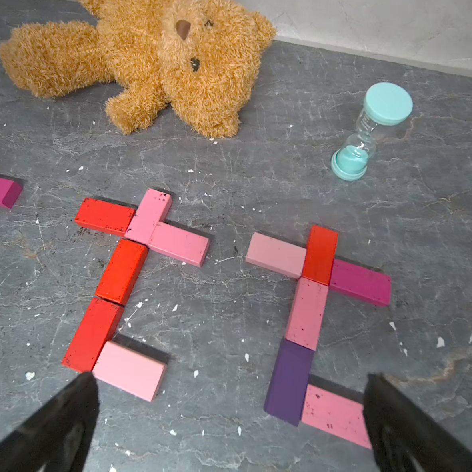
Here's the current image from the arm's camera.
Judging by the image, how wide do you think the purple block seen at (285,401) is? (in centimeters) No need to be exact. From the image, the width of the purple block seen at (285,401) is estimated at 3 cm.
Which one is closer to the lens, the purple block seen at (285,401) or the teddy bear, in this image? When the purple block seen at (285,401) and the teddy bear are compared by distance to the camera, the closer is the purple block.
